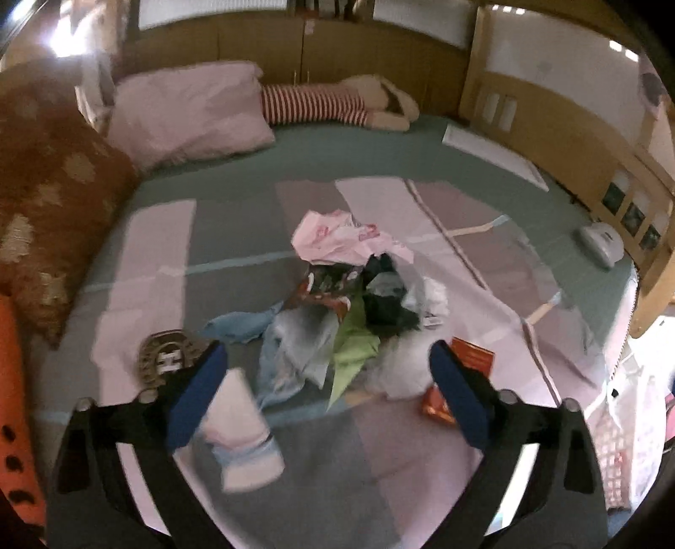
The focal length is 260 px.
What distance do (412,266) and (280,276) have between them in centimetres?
16.8

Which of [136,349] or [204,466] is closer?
[204,466]

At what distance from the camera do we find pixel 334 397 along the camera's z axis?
19.1 centimetres

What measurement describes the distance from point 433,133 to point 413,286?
974 millimetres

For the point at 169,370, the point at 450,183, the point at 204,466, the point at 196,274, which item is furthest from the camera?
the point at 450,183

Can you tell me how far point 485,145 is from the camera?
0.938 meters

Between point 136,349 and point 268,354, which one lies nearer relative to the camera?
point 268,354

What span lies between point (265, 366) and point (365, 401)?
0.103 m

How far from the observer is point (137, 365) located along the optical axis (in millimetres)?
212

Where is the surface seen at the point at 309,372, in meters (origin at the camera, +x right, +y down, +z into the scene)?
(-0.013, 0.073, 0.180)

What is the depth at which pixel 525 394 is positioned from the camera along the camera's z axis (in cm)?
21.9

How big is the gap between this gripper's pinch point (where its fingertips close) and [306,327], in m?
0.054

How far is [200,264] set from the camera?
0.323m

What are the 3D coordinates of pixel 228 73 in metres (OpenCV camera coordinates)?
(-0.314, -0.633, 0.602)

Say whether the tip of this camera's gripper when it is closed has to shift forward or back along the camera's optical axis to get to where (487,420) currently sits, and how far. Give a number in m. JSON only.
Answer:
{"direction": "back", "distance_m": 0.072}

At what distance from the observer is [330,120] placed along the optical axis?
84.0cm

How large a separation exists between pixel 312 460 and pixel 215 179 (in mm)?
520

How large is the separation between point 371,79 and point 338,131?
1.175 ft

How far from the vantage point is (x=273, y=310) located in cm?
28.1

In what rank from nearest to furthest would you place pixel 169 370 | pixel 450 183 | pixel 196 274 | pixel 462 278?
pixel 169 370, pixel 196 274, pixel 462 278, pixel 450 183

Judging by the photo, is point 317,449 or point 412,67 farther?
point 412,67

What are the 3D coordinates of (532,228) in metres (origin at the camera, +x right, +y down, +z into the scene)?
(0.503, -0.108, 0.482)

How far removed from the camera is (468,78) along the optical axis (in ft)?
3.597

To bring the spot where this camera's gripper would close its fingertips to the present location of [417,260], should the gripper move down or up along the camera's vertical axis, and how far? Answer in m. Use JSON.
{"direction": "up", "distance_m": 0.052}

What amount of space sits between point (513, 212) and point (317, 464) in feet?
2.189

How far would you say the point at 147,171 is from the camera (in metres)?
0.506

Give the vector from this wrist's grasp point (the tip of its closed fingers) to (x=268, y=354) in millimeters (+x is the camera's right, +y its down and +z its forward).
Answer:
(-45, 29, 62)
